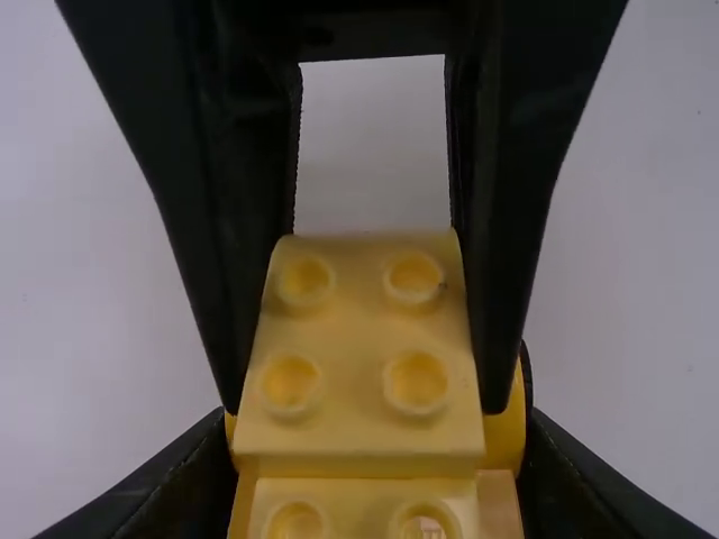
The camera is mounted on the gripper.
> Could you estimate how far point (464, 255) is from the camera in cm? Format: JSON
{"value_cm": 7.1}
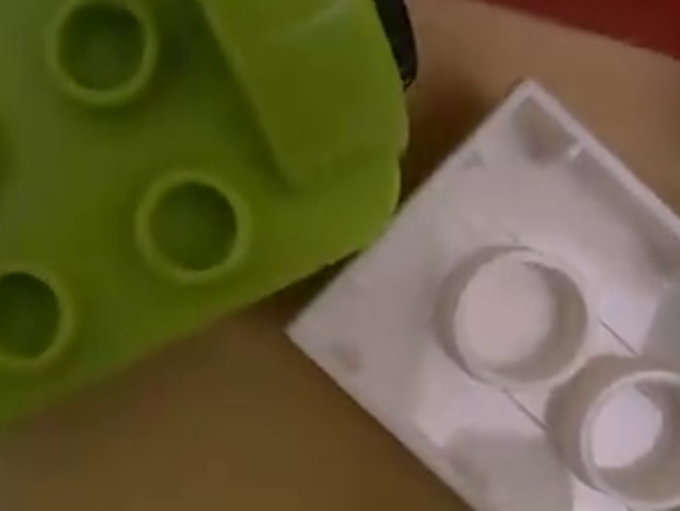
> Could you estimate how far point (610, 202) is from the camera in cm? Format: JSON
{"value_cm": 8.8}
